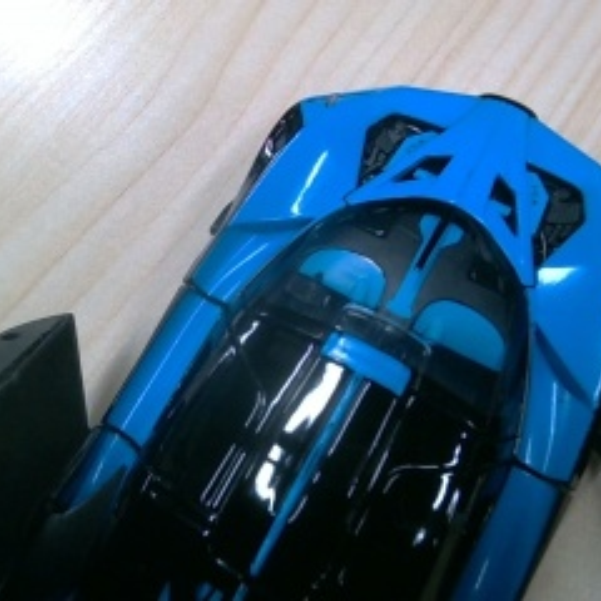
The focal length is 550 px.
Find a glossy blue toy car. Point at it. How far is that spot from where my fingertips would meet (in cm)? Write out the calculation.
Where the fingertips would meet: at (327, 337), depth ≈ 11.4 cm
Glossy blue toy car: at (336, 449), depth ≈ 6.9 cm
Forward = object depth - fingertip depth = 6.9 - 11.4 = -4.5 cm
Right of the fingertips ≈ -0.3 cm
Down from the fingertips ≈ 1.1 cm
Distance = √(forward² + right² + down²) = √((-4.5)² + (-0.3)² + 1.1²) = 4.6 cm
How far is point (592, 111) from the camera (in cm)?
11.9
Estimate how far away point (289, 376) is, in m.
0.071
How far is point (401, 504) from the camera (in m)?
0.068
